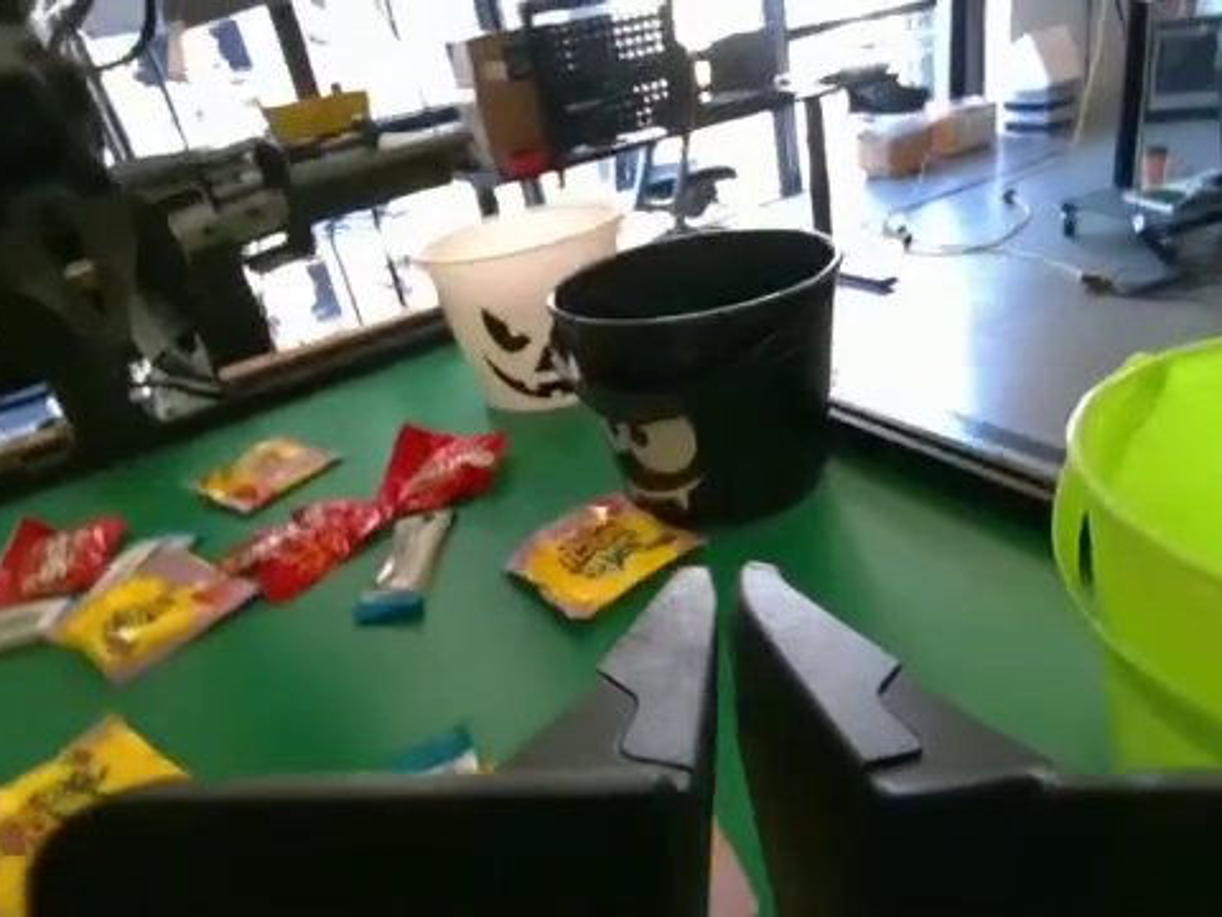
Exchanging the red candy packet @ (52, 561) with the yellow packet @ (604, 546), does the red candy packet @ (52, 561) travel toward the image's left or right side?

right

Which direction, as seen by the camera, would carry the yellow packet @ (604, 546) toward the red candy packet @ (52, 561) rather than away from it: left or right?

left

